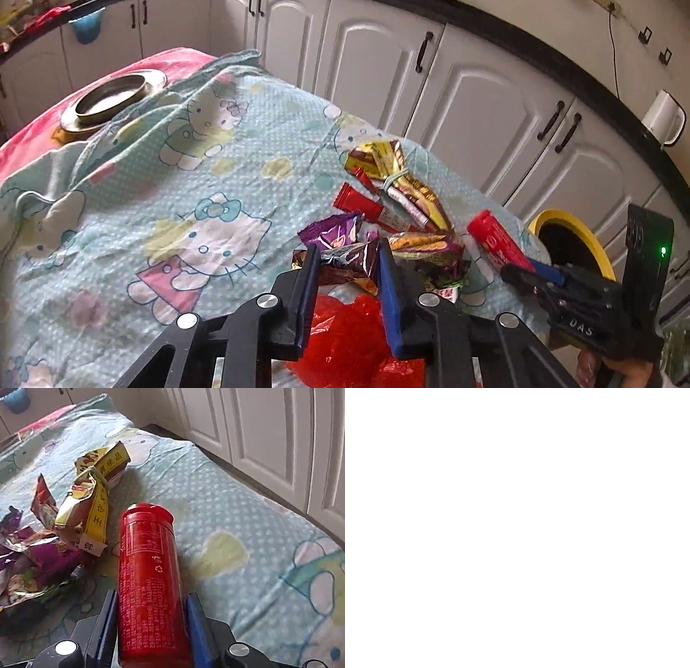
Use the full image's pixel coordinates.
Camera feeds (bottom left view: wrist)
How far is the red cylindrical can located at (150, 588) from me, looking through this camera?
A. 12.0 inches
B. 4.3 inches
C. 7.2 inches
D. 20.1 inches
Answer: B
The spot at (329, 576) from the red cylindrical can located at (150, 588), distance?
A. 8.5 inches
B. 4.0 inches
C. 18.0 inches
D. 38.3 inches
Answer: B
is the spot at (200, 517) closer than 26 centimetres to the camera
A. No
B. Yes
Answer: B
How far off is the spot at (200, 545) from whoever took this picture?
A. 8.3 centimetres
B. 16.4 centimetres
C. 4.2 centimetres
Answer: B
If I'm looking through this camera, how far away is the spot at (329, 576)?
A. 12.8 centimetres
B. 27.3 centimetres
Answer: A
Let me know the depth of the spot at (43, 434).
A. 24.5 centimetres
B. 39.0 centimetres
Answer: B
